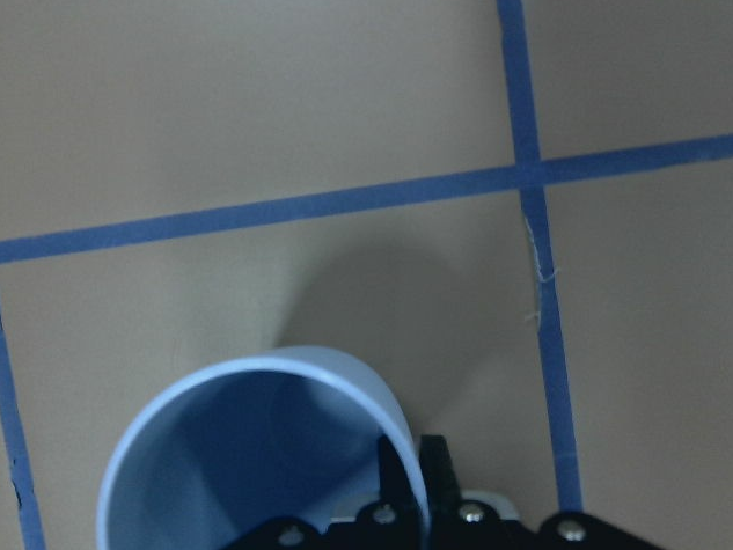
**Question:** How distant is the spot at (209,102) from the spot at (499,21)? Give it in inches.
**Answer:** 5.0 inches

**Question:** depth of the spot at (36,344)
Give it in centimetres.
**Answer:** 24.7 centimetres

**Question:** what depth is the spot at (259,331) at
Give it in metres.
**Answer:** 0.237 metres

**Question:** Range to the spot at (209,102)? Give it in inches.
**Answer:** 9.1 inches

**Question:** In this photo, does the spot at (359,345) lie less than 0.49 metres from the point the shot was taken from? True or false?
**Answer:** True

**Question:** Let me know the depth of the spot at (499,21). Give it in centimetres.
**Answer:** 22.1 centimetres

